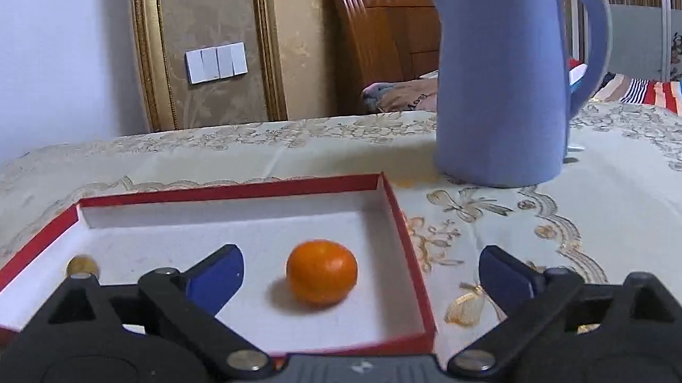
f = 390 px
[request] If the orange fruit at pixel <321, 269> were tagged 'small' and the lavender-blue kettle tagged 'large', would the tags be wrong?
[reply] no
[request] To separate the lavender-blue kettle from the orange fruit at pixel <321, 269> by inserting the gripper between them, on which side of the orange fruit at pixel <321, 269> does it enter in the image, left or right?
[reply] right
[request] A list sorted from nearest to farthest from the camera puts the lavender-blue kettle before the orange fruit at pixel <321, 269>. Is that order correct or wrong?
[reply] wrong
[request] After turning the image a quarter turn clockwise, would the lavender-blue kettle sit below or above the orange fruit at pixel <321, 269>?
[reply] below
[request] To bring the camera into contact with one of the orange fruit at pixel <321, 269> or the lavender-blue kettle, which needs less travel?
[reply] the orange fruit
[request] Which of the orange fruit at pixel <321, 269> or the lavender-blue kettle would throw a shadow covering less area if both stood equally far from a single light?
[reply] the orange fruit
